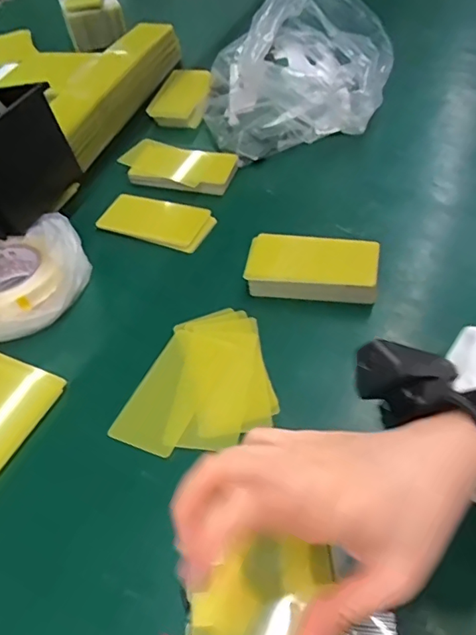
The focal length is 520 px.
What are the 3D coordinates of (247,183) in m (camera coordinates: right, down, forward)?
(0.014, -0.182, 0.719)

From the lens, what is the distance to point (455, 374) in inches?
12.62

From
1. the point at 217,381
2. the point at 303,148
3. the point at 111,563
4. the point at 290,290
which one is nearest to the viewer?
the point at 111,563

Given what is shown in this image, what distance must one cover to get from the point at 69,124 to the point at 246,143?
258mm

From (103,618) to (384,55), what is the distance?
84.8 centimetres

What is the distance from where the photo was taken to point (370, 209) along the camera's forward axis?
65.6 centimetres

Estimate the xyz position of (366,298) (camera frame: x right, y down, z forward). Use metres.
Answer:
(0.137, -0.019, 0.545)

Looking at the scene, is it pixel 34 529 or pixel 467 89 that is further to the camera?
pixel 467 89

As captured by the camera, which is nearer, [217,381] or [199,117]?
[217,381]

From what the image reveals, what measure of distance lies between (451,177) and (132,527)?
58.1 centimetres

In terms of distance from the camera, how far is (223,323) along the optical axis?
55.1 centimetres

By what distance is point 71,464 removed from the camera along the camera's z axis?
458 millimetres

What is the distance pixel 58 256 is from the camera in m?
0.56

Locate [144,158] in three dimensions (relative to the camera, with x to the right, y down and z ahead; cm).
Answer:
(-13.0, -22.3, 74.2)

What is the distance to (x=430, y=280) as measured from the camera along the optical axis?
572 mm

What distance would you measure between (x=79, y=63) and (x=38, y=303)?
0.50 meters

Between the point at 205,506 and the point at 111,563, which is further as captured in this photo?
the point at 111,563

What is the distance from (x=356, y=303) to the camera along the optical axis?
55.2 cm

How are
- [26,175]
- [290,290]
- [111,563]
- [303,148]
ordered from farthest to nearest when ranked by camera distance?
[303,148]
[26,175]
[290,290]
[111,563]

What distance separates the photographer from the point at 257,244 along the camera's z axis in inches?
22.93

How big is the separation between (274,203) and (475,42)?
553 millimetres

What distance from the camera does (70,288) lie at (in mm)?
565
